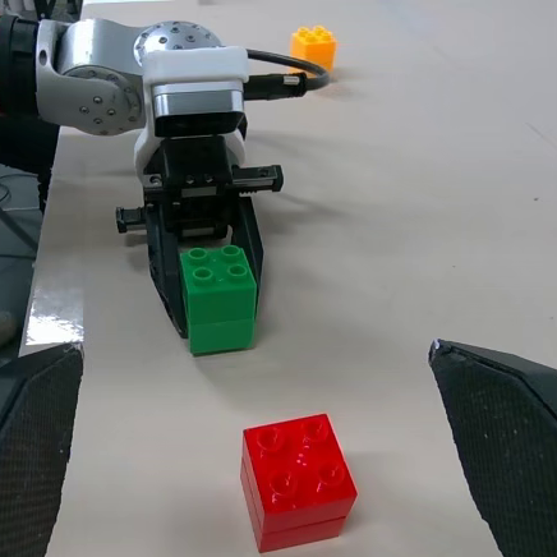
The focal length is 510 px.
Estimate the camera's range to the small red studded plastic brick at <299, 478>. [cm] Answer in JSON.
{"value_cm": 16.0}
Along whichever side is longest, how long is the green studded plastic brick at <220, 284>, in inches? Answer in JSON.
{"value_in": 1.9}
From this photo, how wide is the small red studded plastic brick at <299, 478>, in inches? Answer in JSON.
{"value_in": 1.2}
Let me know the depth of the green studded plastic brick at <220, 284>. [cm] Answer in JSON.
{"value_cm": 21.8}
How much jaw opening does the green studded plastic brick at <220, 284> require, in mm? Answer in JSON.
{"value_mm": 31}
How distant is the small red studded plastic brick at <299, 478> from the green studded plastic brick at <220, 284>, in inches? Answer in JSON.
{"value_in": 3.5}
